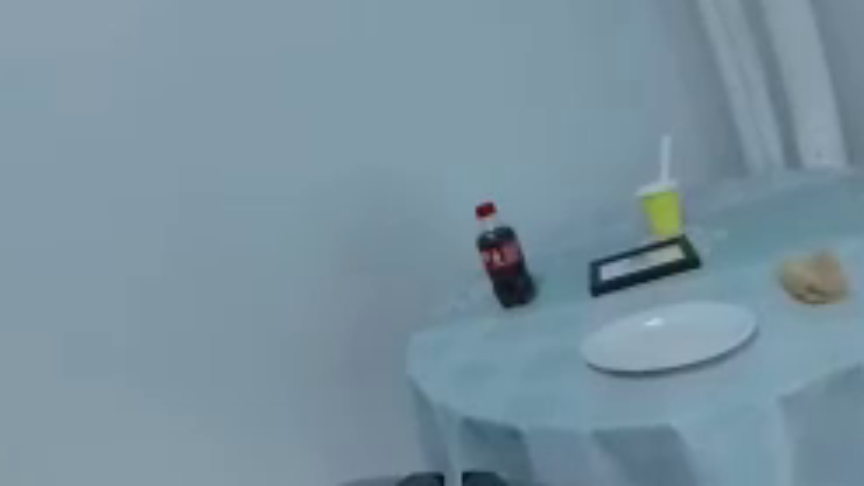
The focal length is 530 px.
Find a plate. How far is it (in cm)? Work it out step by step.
Location: (673, 340)
Endpoints: (582, 353), (758, 324)
Size in pixels = sqrt((758 - 582)^2 + (353 - 324)^2) = 178 px
Actual size ≈ 17.9 cm
Distance from the camera = focal length * actual size / size in pixels = 530 * 17.9 / 178 = 53.3 cm
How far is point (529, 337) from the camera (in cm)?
66.2
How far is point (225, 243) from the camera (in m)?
1.167
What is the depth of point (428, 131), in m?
1.223
